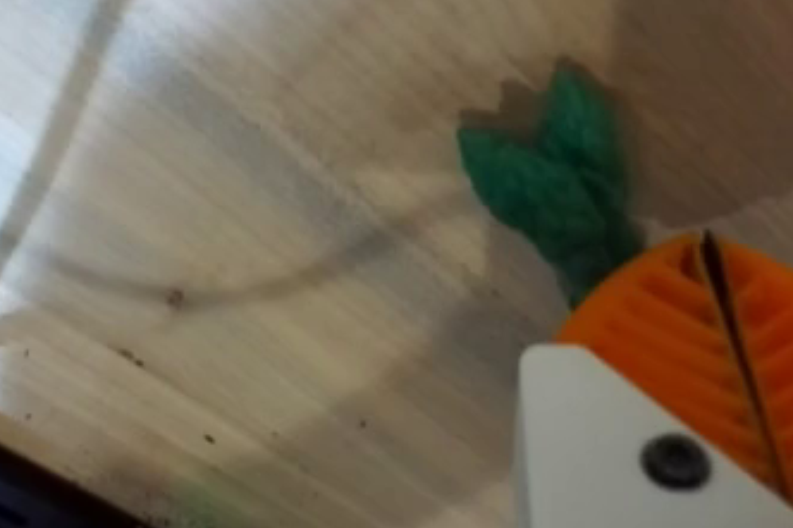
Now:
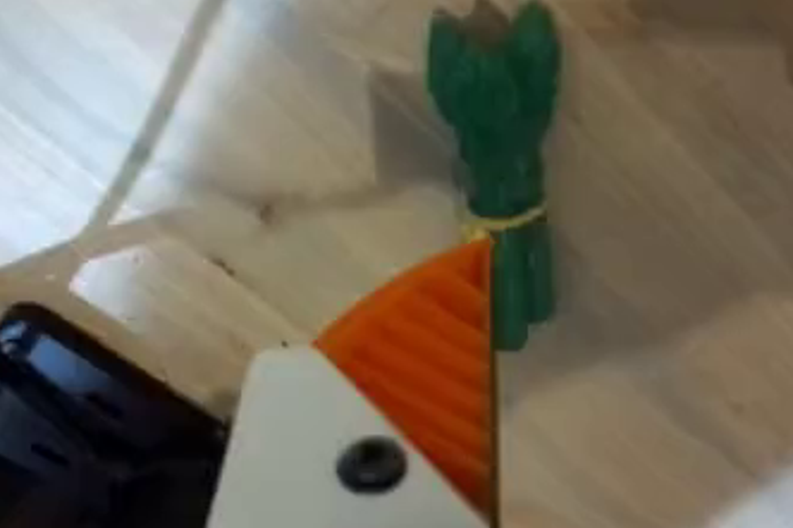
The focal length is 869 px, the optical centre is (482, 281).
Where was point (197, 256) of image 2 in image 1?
[98, 348]
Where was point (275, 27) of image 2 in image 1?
[170, 92]
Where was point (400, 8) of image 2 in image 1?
[318, 68]
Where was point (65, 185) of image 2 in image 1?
out of view
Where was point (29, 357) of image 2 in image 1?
out of view
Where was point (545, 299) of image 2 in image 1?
moved
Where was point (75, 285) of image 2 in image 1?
out of view
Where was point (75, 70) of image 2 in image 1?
out of view
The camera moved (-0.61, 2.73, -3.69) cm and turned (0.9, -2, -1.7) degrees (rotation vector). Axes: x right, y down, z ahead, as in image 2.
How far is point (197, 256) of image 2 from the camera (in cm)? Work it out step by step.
In image 1: (98, 348)
Lens distortion: small
Corrected for the turn = (98, 348) rotated by (-0.9, 2, 1.7) degrees = (131, 350)
Disparity in y = 350 − 256 = 94 px
Pixels from centre = 350 − 281 = 69 px
Depth = (focal length × move down − pixels from centre × move ahead) / disparity = (869 × 2.73 − 69 × (-3.69)) / 94 = (2372.37 − (-254.61)) / 94 = 2626.98 / 94 = 27.9 cm
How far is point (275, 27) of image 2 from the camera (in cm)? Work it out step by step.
In image 1: (170, 92)
Lens distortion: small
Corrected for the turn = (170, 92) rotated by (-0.9, 2, 1.7) degrees = (210, 100)
Disparity in y = 100 − 27 = 73 px
Pixels from centre = 100 − 281 = -181 px
Depth = (focal length × move down − pixels from centre × move ahead) / disparity = (869 × 2.73 − (-181) × (-3.69)) / 73 = (2372.37 − 667.89) / 73 = 1704.48 / 73 = 23.3 cm
